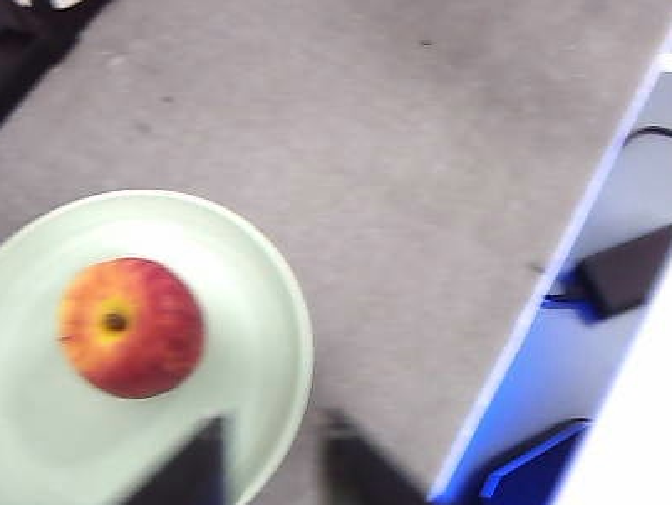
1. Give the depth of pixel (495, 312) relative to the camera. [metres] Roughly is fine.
I'd estimate 0.42 metres.
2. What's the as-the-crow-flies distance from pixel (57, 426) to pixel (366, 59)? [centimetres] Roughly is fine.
It's about 29 centimetres.
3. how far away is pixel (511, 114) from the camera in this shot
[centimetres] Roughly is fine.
It's roughly 47 centimetres from the lens.
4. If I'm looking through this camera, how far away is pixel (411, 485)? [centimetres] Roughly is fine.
The depth is 10 centimetres.
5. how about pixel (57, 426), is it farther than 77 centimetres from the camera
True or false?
False.
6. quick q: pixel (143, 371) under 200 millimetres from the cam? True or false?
False.
